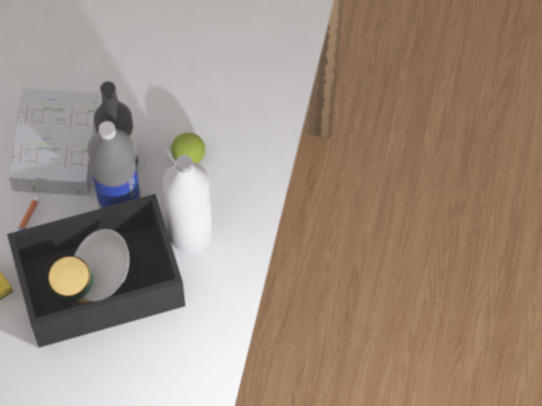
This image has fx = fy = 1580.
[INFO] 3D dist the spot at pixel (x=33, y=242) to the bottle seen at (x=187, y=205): 0.34 m.
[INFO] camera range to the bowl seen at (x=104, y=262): 3.11 m.
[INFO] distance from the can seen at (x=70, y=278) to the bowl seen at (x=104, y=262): 0.08 m.
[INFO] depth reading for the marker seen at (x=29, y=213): 3.21 m.
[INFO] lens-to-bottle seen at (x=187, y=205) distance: 3.00 m.
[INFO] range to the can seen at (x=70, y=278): 3.07 m.
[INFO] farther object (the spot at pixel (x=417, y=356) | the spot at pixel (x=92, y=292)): The spot at pixel (x=417, y=356).
